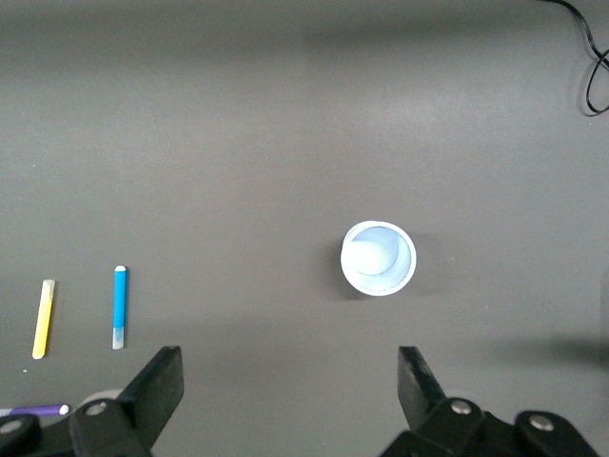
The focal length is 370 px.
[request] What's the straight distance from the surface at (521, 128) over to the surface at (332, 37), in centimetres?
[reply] 29.5
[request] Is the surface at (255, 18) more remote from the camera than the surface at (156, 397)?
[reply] yes
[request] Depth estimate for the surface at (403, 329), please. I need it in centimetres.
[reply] 54.3
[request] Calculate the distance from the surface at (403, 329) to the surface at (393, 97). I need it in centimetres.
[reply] 33.7
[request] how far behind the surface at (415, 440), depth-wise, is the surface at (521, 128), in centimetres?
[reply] 42.4
